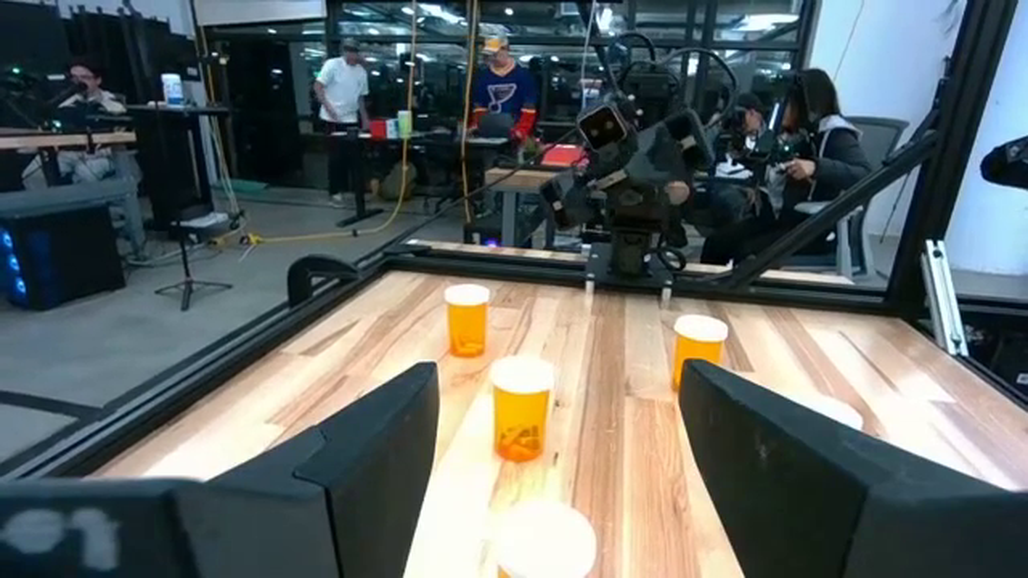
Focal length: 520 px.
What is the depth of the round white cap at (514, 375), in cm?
37.4
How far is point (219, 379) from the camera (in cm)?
46.3
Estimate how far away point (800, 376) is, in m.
0.534
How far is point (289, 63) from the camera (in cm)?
416.6
